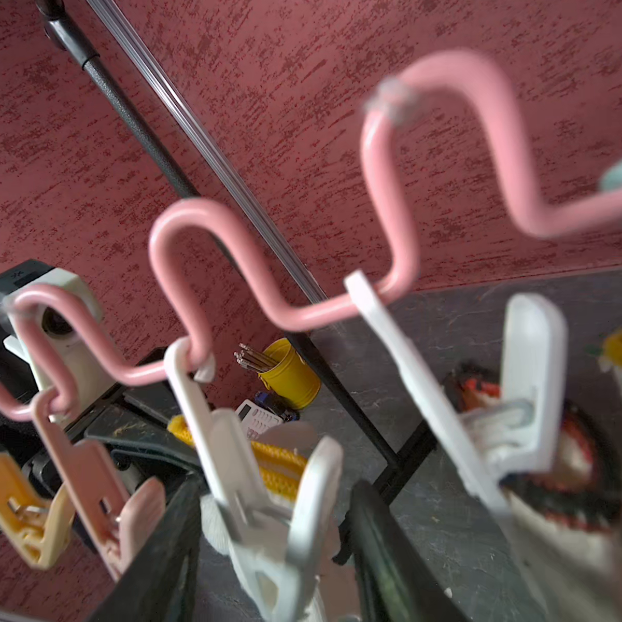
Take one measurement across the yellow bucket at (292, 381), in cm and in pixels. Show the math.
Physical size ~ 14.7 cm
Edge pixels: (265, 349), (309, 403)
Size in pixels = sqrt((309 - 265)**2 + (403 - 349)**2) = 70 px
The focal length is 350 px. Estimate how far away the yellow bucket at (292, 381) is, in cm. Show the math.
Depth = focal length * physical size / size in pixels = 350 * 14.7 / 70 = 73.5 cm
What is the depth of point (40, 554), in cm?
16.8
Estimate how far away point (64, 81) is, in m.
0.716
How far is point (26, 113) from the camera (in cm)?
67.5
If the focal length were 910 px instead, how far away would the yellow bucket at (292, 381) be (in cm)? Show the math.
Depth = focal length * physical size / size in pixels = 910 * 14.7 / 70 = 191.1 cm
